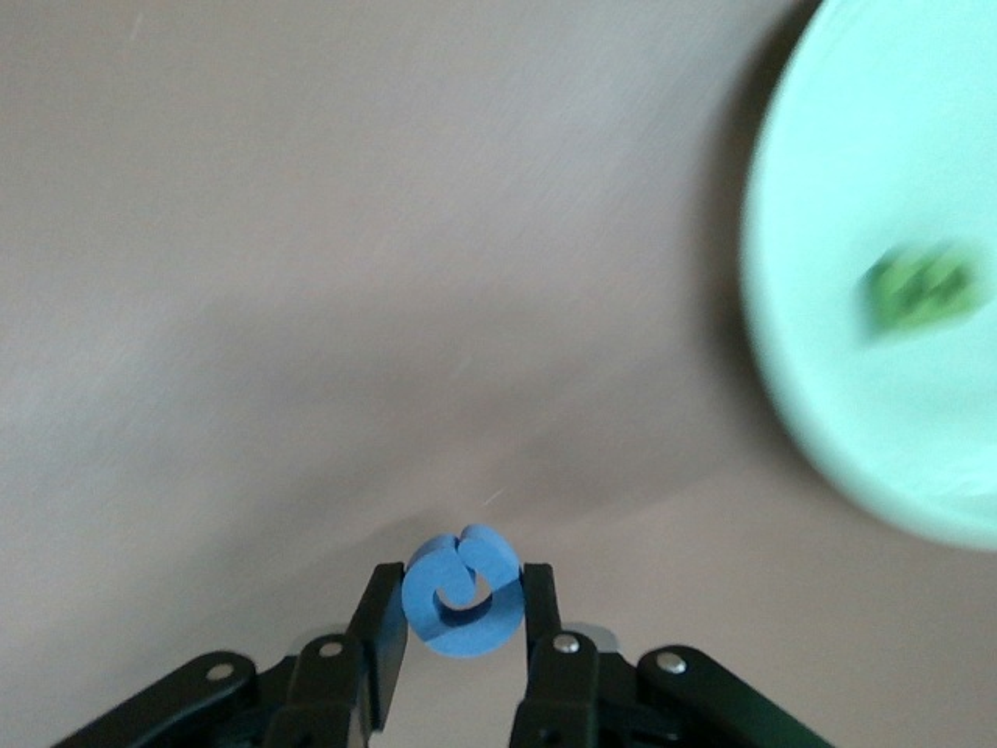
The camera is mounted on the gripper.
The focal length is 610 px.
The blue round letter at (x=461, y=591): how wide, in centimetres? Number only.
3.0
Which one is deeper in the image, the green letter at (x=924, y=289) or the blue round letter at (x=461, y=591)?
green letter
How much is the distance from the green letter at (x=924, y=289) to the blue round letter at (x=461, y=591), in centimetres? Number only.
16.8
